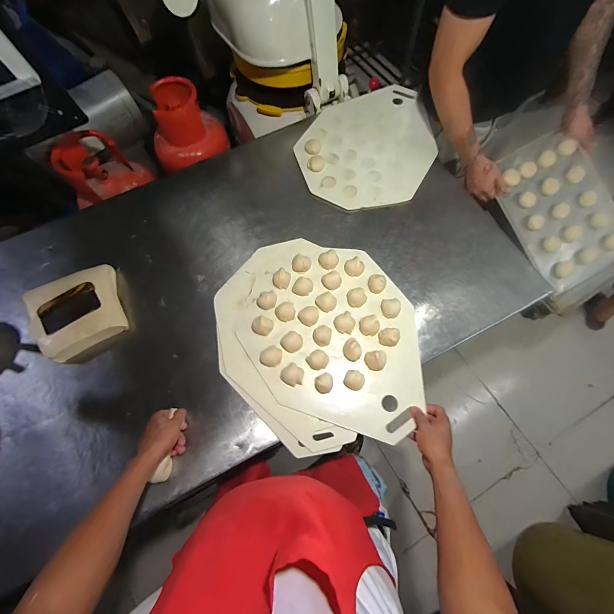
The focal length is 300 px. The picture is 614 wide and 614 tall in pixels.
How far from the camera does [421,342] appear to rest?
28.56 inches

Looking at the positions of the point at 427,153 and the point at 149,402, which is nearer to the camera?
the point at 149,402

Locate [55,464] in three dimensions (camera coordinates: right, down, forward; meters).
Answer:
(-0.577, 0.362, 0.680)

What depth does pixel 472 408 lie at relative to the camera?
4.590ft

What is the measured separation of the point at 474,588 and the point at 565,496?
4.202 ft

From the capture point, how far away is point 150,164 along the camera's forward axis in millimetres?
1384

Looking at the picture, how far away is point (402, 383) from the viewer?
0.669 metres

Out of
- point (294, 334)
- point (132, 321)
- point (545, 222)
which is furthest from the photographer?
point (545, 222)

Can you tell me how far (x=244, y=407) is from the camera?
698 millimetres

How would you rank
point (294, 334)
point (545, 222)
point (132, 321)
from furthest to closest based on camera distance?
point (545, 222) → point (132, 321) → point (294, 334)

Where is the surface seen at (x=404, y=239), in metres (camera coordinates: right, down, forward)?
(0.276, -0.192, 0.841)

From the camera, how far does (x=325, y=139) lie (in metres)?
0.943

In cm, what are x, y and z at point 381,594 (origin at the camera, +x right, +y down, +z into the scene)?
(8.9, 34.3, 35.3)

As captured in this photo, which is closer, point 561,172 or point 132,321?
point 132,321

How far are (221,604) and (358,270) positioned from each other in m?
0.652

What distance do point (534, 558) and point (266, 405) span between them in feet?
4.136

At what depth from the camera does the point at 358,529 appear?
43.0 centimetres

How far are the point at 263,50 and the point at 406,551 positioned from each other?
187.5 centimetres

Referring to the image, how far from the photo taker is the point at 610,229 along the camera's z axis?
0.917 metres

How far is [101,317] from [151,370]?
186 mm

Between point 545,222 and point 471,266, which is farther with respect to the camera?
point 545,222

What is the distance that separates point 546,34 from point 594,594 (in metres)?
1.597

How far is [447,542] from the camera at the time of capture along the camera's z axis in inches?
16.90
